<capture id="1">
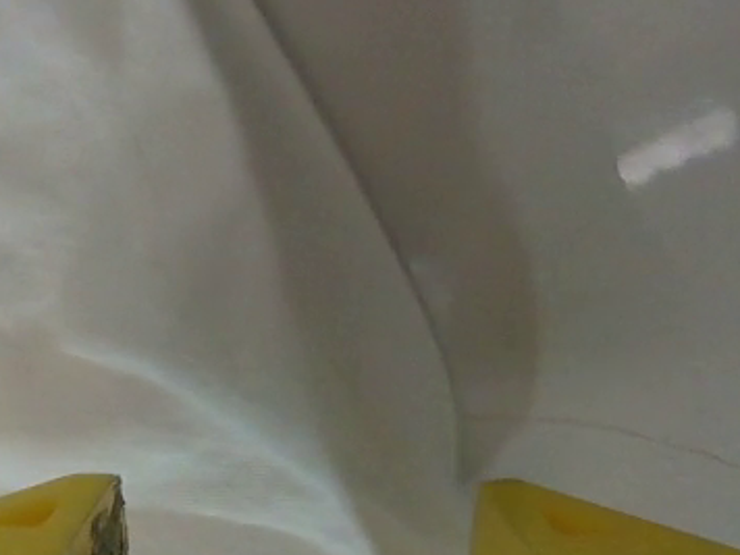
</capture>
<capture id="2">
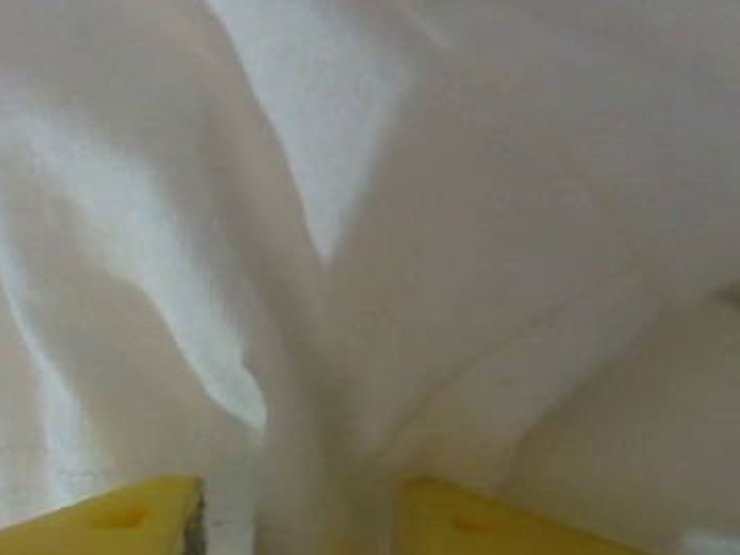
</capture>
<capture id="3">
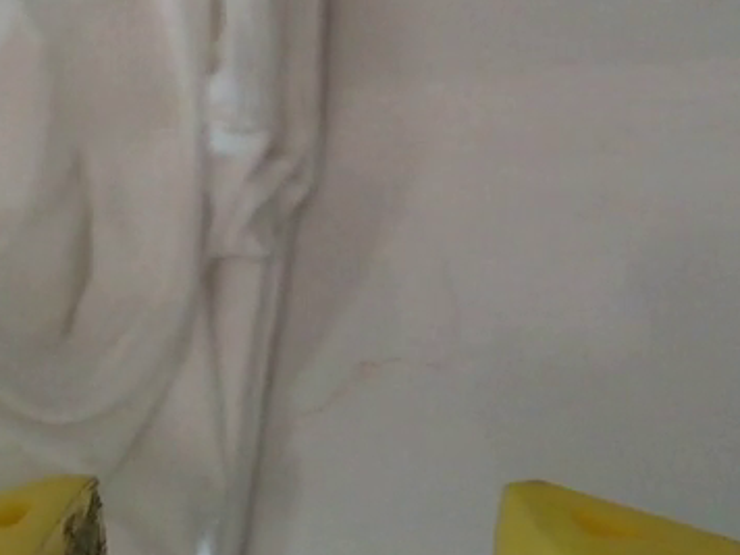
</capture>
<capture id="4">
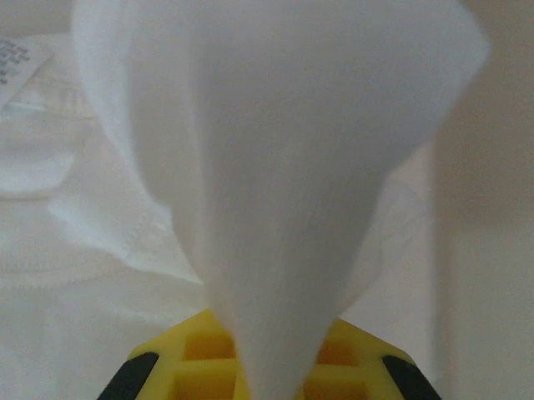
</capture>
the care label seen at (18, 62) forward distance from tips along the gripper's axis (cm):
7.4
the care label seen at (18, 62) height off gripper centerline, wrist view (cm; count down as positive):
-6.3
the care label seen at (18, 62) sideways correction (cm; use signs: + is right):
-10.3
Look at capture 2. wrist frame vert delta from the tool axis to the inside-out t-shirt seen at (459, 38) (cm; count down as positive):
-5.1
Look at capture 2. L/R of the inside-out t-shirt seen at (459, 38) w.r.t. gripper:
right
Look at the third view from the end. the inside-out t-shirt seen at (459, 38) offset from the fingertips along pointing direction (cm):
1.7
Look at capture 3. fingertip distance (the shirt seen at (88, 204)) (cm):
14.7
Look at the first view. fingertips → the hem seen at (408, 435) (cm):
2.1
